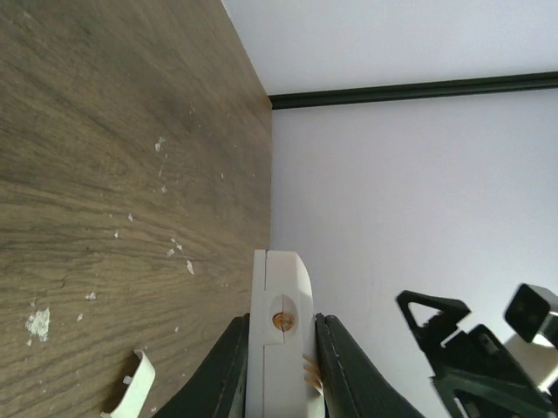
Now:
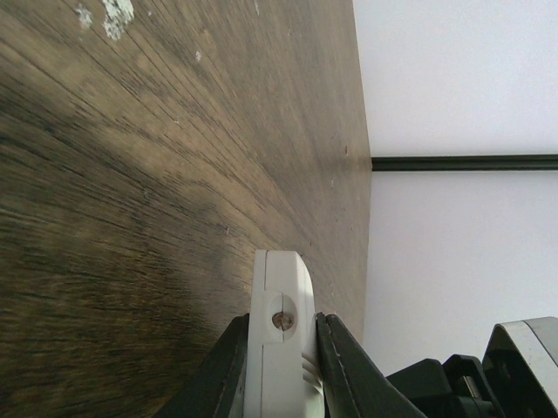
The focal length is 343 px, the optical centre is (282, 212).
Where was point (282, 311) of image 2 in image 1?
moved
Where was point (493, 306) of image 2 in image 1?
[382, 229]
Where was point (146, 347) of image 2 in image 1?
out of view
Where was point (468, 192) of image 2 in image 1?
[363, 124]
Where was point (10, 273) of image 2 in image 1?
out of view
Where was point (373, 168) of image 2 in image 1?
[273, 107]
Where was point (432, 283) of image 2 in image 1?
[331, 214]
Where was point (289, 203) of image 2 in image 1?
[41, 190]
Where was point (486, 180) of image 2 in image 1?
[379, 111]
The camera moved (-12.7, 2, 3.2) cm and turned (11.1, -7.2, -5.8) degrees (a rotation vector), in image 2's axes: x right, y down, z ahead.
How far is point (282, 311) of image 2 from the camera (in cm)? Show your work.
In image 1: it moved, so can't triangulate
Estimated depth ~ 8.2 cm
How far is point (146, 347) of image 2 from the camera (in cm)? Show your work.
In image 1: out of view, so can't triangulate
Estimated depth ~ 8.3 cm
